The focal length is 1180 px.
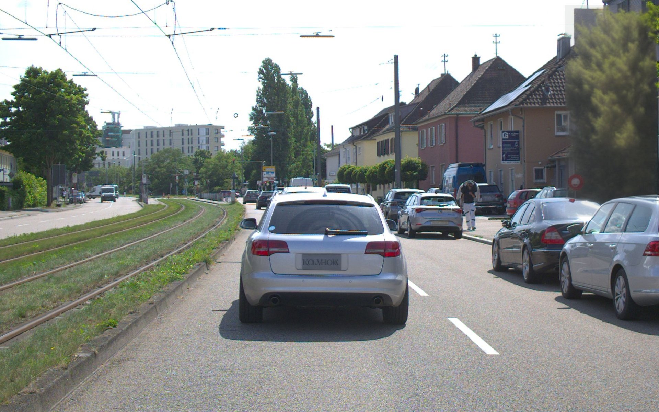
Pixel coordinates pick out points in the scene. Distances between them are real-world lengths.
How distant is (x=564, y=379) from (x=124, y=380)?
3.52 metres

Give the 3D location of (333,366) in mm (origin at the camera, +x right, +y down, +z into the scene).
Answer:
(48, 1381, 9912)

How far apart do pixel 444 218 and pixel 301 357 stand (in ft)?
88.4

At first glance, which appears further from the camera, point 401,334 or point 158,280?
point 158,280

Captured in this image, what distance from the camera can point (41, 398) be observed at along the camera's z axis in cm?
763

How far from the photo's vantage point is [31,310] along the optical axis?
42.2 ft

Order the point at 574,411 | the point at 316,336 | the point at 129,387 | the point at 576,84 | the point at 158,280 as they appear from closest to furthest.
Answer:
the point at 574,411 → the point at 129,387 → the point at 316,336 → the point at 158,280 → the point at 576,84

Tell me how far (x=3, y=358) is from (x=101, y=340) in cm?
127

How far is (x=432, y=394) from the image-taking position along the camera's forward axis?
873 centimetres

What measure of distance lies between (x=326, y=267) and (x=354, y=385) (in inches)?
114

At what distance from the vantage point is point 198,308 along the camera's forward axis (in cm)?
1466

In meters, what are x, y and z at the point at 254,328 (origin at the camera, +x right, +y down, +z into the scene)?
(-0.77, 1.34, 12.52)

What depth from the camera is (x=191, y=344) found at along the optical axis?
446 inches

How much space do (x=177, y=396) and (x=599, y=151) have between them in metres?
43.3

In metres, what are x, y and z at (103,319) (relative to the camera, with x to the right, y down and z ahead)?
(-2.27, 1.19, 11.92)

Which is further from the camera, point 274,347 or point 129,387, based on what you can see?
point 274,347

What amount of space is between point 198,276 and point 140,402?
31.6 ft

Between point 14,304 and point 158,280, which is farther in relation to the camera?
point 158,280

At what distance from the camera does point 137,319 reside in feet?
39.8

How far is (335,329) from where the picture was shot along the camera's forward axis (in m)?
12.3

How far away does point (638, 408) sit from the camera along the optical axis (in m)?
8.31

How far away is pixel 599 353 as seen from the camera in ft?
36.3

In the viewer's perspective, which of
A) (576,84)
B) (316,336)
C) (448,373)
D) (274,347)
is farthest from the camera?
(576,84)
